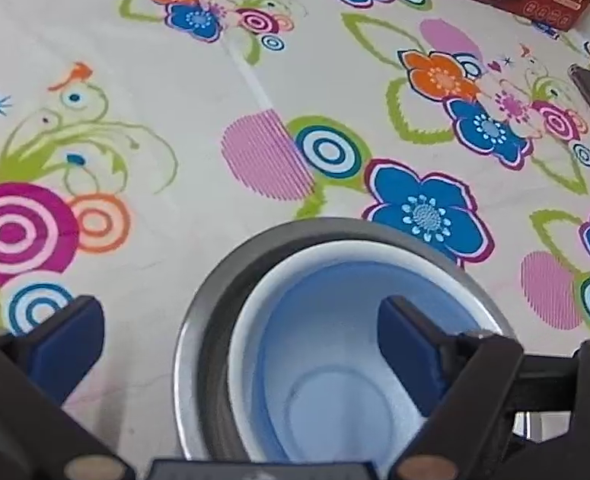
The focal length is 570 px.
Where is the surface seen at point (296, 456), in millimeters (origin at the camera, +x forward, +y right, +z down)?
(203, 1, 81)

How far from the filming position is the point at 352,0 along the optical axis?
0.419 meters

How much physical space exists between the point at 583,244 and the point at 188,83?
0.919ft

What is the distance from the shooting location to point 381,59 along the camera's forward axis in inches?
15.10

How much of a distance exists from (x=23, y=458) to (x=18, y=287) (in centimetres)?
15.2

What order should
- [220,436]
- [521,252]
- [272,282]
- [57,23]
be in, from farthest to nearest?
[521,252]
[57,23]
[272,282]
[220,436]

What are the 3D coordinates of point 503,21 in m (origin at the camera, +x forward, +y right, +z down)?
(0.515, 0.214, -0.214)

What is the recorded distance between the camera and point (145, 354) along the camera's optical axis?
20.8 centimetres

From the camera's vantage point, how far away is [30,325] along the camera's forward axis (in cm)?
19.5

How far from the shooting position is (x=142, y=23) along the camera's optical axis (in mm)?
310

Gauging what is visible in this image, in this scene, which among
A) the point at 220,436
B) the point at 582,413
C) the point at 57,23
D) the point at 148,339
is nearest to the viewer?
the point at 582,413

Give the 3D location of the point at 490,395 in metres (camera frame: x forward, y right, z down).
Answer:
(0.083, 0.031, 0.025)

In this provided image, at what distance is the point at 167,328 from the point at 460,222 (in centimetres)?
18.2

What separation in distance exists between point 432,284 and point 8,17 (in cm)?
26.2

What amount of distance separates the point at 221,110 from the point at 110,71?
0.064m

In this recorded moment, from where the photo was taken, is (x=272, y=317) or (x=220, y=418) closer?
(x=220, y=418)

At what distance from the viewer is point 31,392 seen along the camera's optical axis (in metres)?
0.078

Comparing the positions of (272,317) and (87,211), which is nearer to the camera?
(272,317)

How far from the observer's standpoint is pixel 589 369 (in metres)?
0.089

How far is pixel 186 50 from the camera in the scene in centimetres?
31.2

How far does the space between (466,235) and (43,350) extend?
0.838 ft

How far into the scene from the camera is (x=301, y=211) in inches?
10.93
